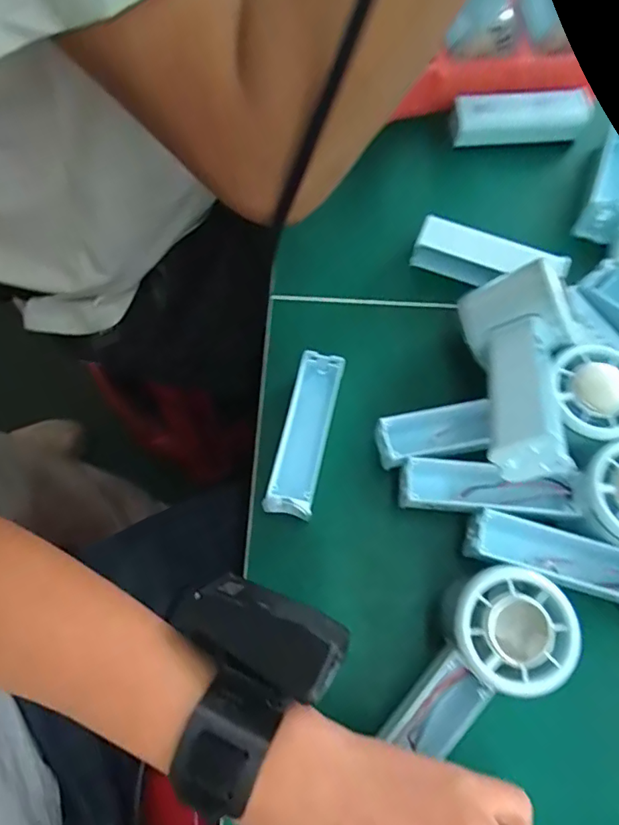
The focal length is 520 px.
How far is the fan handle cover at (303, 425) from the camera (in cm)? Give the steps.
Edge pixels: (321, 353), (284, 514)
Real size ≈ 10.3 cm
Apparent size = √((321 - 284)² + (514 - 353)²) = 165 px
Depth = focal length × real size / apparent size = 520 × 10.3 / 165 = 32.5 cm
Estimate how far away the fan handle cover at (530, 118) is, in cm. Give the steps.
Edge pixels: (449, 123), (593, 115)
Real size ≈ 11.5 cm
Apparent size = √((593 - 449)² + (123 - 115)²) = 144 px
Depth = focal length × real size / apparent size = 520 × 11.5 / 144 = 41.5 cm
